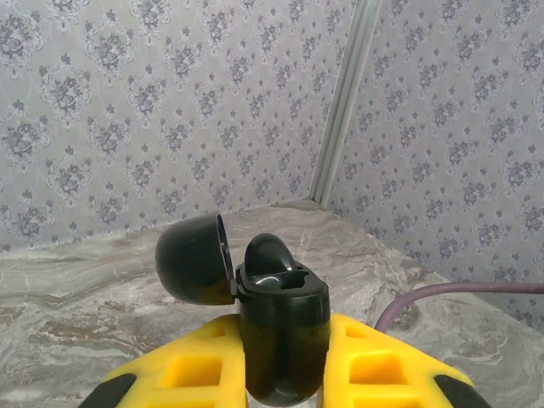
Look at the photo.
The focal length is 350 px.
Along the camera's viewing axis, the charging case at (283, 341) is 7 centimetres out.
Along the camera's viewing axis, point (88, 107) is 52 centimetres out.
Out of point (246, 311) and point (512, 330), the one further from the camera is point (512, 330).
Point (308, 386) lies at a distance from point (512, 330) of about 65 centimetres.
The actual distance between point (88, 107) and the charging case at (283, 341) is close to 56 centimetres.
Point (246, 311) and point (236, 164) sit about 69 centimetres from each other.
Between point (308, 386) and point (181, 177), the one lying at greater depth is point (181, 177).
